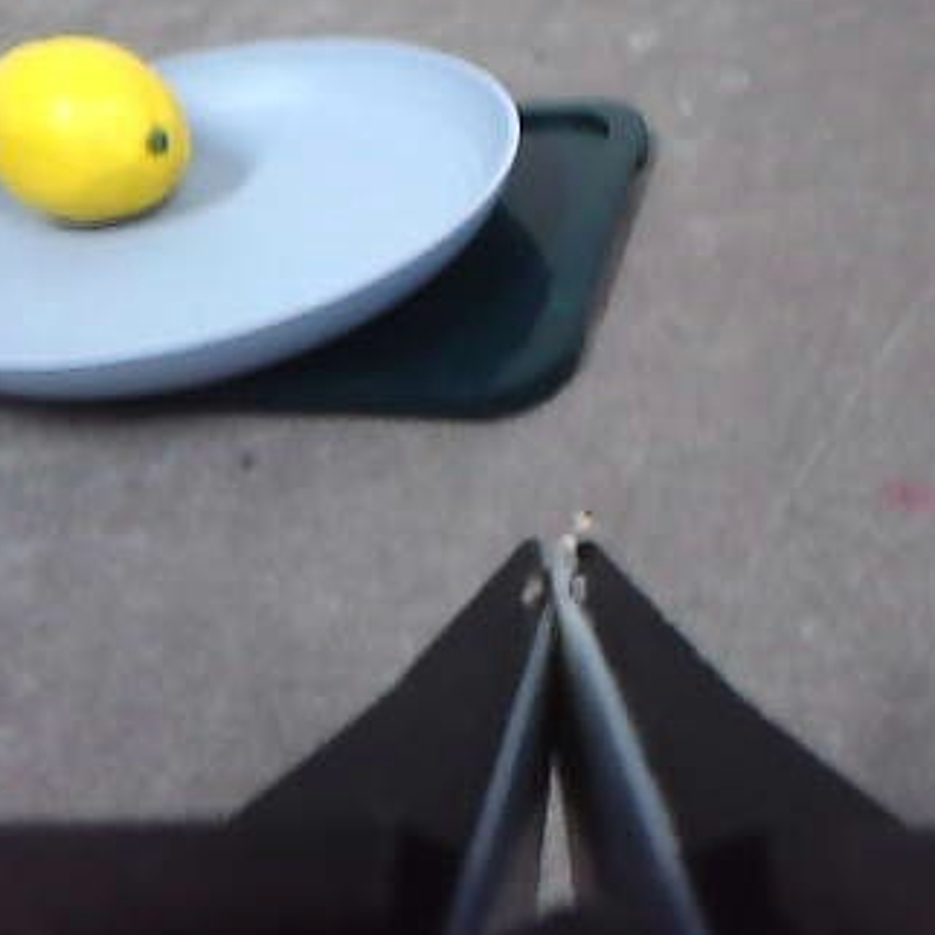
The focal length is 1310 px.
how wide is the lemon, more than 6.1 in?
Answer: No.
